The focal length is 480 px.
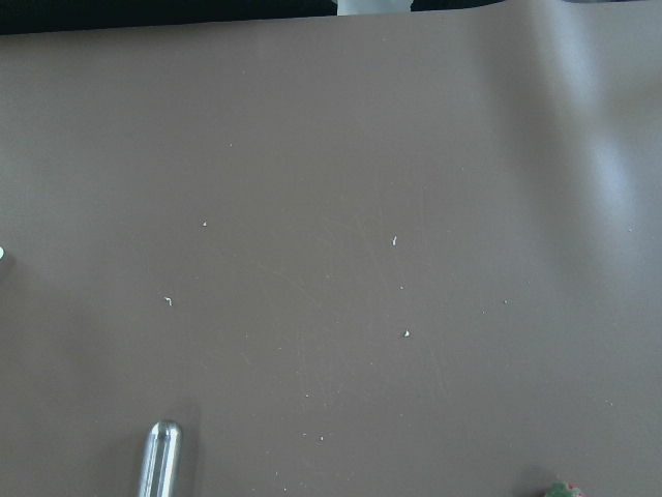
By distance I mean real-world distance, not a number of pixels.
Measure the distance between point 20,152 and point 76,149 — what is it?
0.141 ft

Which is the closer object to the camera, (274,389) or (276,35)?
(274,389)

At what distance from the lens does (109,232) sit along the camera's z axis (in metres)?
0.36

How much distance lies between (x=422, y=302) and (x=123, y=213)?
23.8cm

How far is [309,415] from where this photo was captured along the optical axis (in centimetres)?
34.3

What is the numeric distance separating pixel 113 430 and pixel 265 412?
10.6cm

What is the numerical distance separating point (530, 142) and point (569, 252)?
0.10 meters

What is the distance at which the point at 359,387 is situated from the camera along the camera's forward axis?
349 millimetres

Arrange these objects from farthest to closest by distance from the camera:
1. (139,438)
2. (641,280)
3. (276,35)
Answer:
(276,35) → (641,280) → (139,438)

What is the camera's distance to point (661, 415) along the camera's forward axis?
355 mm

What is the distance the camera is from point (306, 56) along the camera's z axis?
0.41 m

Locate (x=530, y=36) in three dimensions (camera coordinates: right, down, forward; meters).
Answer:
(0.173, -0.187, 0.419)

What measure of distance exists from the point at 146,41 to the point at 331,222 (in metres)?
0.22

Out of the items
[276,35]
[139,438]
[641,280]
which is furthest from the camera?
[276,35]

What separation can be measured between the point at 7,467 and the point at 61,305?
4.46 inches

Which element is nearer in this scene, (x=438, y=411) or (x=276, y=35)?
(x=438, y=411)

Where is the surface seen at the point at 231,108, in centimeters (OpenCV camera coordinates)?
(-8.2, -11.6, 39.1)

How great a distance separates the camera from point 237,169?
380 millimetres

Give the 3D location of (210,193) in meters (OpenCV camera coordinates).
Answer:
(-0.094, -0.045, 0.375)

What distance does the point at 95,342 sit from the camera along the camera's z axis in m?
0.35

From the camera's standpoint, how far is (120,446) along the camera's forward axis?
0.33 meters

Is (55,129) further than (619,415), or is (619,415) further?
(55,129)

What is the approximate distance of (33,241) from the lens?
360 millimetres
